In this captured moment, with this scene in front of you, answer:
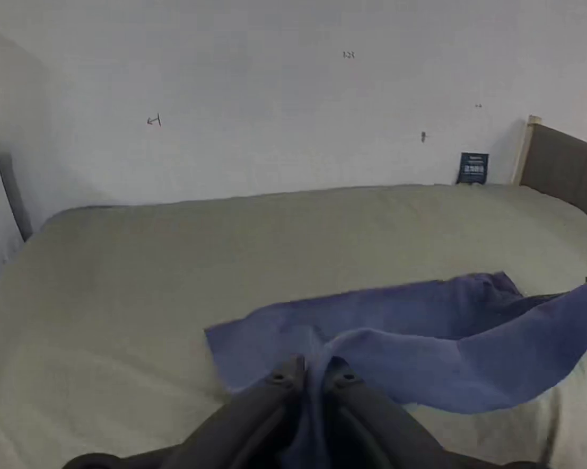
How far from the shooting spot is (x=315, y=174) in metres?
1.074

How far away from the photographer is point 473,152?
1.158 metres

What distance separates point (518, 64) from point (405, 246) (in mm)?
1124

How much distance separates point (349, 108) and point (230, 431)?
1.057m

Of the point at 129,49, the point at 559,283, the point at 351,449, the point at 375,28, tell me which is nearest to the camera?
the point at 351,449

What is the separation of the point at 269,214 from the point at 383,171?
0.529 meters

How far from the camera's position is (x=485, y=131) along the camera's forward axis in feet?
3.654

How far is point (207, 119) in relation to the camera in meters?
0.914

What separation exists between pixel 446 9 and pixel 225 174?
1.045 metres

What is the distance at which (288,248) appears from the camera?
0.698 meters

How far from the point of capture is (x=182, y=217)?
0.842 metres

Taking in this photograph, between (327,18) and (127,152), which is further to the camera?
(127,152)

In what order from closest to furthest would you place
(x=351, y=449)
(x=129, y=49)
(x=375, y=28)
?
(x=351, y=449) → (x=129, y=49) → (x=375, y=28)

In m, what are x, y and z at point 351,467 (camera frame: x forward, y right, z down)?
(0.070, 0.016, 0.068)

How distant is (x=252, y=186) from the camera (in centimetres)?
105.2

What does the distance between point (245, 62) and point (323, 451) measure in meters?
0.996

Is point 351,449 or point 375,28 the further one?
point 375,28

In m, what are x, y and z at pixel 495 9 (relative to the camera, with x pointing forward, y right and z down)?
(0.827, 0.823, -0.953)

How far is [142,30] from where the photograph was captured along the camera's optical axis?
728 millimetres

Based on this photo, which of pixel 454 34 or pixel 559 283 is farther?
pixel 454 34

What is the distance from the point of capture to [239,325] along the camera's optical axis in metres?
0.474

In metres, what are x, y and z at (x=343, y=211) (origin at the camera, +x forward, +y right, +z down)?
(0.873, 0.148, -0.067)

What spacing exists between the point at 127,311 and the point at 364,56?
1009mm
